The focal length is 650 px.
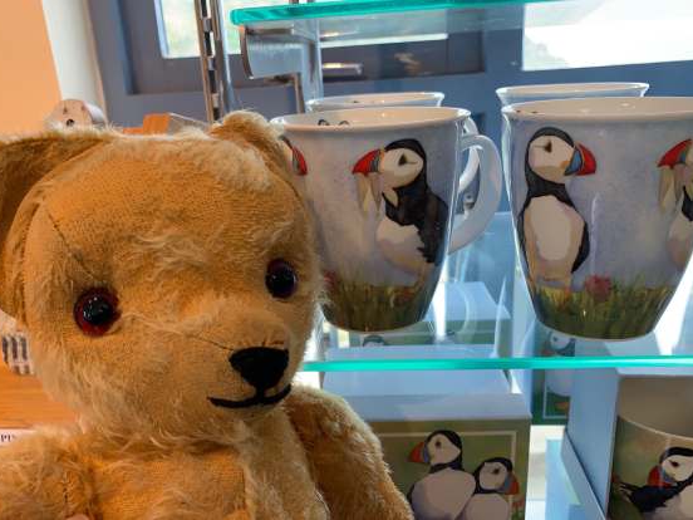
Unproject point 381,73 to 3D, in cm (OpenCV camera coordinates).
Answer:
(5, -25, 87)

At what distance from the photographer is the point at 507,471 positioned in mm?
453

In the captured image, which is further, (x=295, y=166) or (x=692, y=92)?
(x=692, y=92)

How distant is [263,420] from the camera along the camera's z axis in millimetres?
323

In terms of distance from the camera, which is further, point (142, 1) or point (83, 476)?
point (142, 1)

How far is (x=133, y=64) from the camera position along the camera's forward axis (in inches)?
35.4

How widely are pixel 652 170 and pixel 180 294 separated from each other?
0.76 feet

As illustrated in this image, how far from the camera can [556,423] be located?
1.87ft

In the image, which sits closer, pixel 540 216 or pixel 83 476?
pixel 83 476

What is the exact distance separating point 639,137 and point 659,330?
0.13 metres

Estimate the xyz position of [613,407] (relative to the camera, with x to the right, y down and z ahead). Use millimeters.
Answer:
(184, 102, 449)

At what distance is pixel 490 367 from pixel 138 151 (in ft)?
0.76

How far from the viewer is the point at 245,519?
0.30m

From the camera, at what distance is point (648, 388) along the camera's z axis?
1.56 feet

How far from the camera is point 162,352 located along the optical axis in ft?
0.81

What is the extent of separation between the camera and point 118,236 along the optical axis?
243 millimetres

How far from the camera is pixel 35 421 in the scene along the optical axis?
1.55 ft

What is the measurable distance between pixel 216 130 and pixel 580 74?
0.68 meters

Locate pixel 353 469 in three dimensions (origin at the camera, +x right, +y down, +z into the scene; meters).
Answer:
(0.00, 0.12, 0.37)

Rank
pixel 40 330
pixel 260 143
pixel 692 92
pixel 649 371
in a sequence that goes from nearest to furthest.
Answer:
pixel 40 330 → pixel 260 143 → pixel 649 371 → pixel 692 92

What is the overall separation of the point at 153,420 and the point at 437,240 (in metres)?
0.19

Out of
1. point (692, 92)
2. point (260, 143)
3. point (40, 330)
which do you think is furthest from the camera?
point (692, 92)

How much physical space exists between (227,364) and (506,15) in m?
0.43
